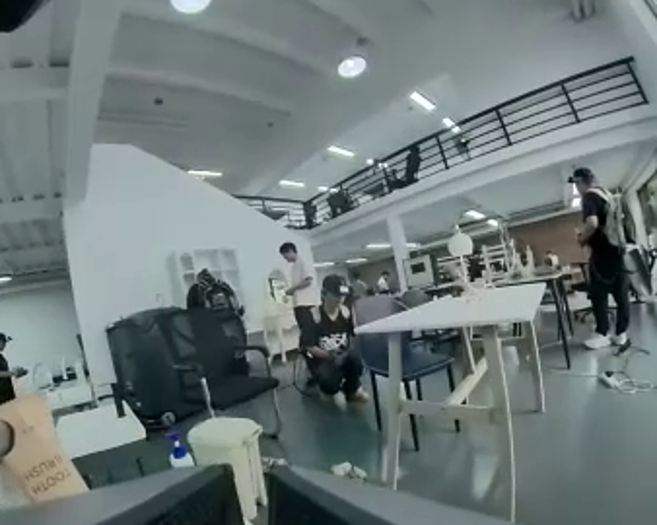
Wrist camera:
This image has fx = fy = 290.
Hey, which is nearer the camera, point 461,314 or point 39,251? Point 461,314.
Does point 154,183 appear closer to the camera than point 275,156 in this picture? Yes.
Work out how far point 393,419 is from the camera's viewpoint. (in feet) 3.4 feet.
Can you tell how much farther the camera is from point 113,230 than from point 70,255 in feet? 2.5 feet.
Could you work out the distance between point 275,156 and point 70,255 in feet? 20.4 feet.
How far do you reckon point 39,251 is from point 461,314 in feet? 16.8 feet.
